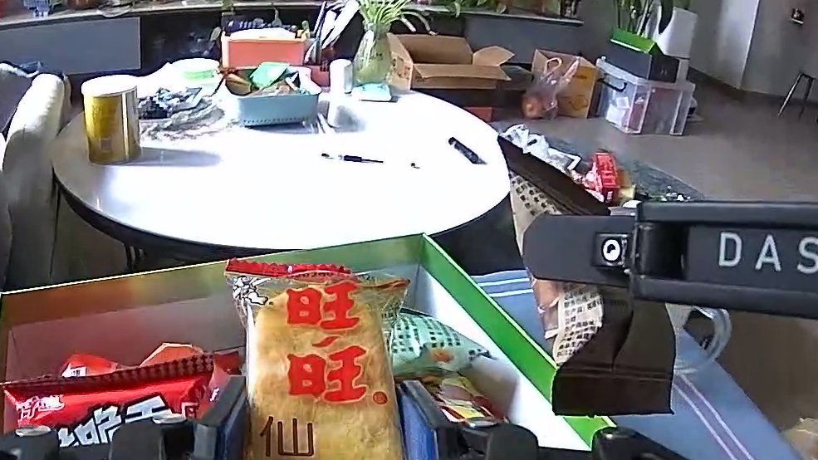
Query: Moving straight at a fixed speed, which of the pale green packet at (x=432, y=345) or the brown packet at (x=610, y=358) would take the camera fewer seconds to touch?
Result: the brown packet
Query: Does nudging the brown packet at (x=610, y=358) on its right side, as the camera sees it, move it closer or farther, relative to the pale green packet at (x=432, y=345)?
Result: closer
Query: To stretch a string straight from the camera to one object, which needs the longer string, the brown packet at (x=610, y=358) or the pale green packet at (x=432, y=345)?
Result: the pale green packet
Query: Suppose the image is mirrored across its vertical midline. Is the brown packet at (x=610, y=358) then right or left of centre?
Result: left
